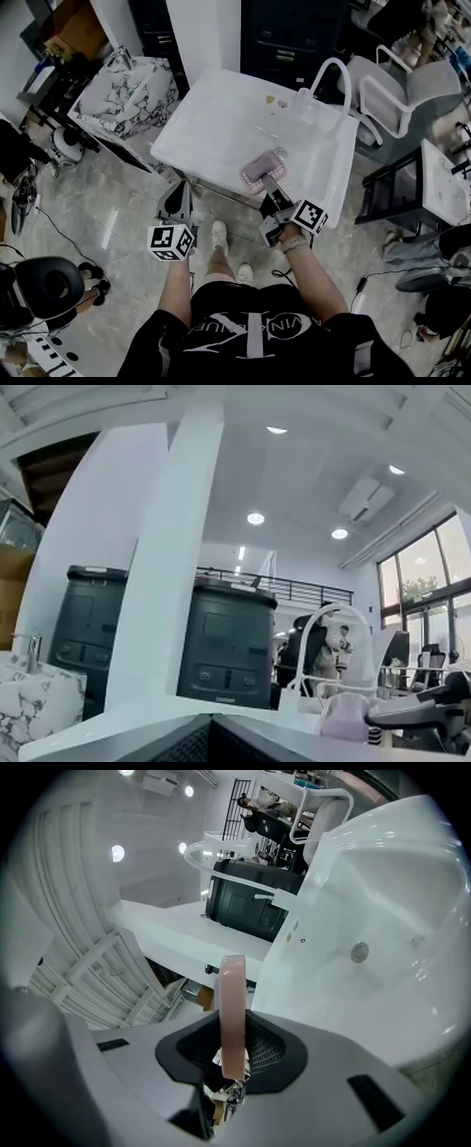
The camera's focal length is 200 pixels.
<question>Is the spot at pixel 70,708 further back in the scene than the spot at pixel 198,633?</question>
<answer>No</answer>
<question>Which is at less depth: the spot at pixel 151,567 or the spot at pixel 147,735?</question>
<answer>The spot at pixel 147,735</answer>
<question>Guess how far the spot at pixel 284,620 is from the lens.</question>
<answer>592.0cm</answer>
